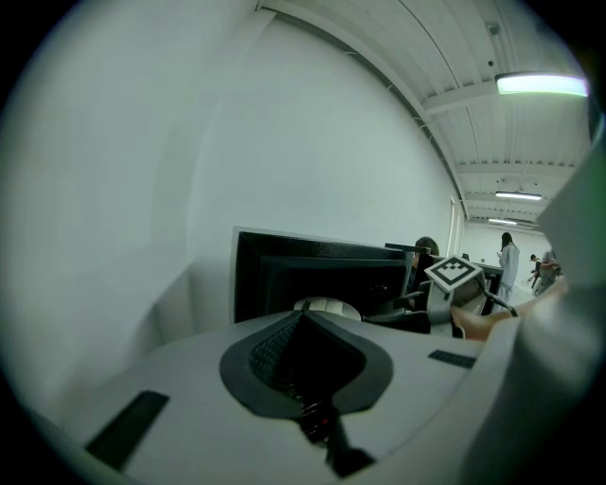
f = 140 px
The spot at (396, 141) has a depth from the camera of 36 in.
From the viewpoint of this photo, the spot at (201, 283) is 20 in away.
The real-world distance between the spot at (224, 303) and the spot at (201, 283) is approximately 5 in.
